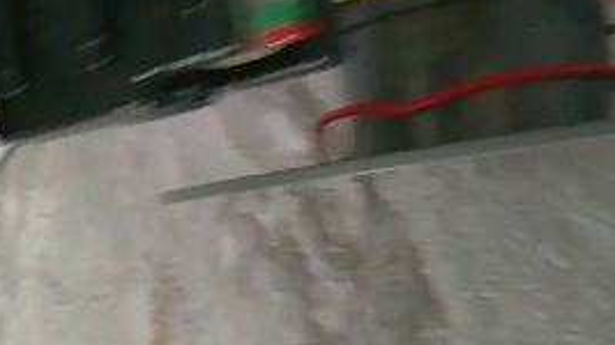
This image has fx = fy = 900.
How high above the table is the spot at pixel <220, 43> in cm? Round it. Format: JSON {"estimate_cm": 25}
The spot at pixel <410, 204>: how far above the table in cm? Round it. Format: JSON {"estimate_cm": 0}
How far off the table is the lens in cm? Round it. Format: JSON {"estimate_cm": 34}
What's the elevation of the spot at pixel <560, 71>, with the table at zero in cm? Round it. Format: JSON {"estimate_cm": 14}
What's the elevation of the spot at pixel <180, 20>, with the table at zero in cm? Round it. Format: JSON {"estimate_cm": 25}
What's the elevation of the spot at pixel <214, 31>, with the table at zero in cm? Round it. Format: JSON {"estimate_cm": 25}
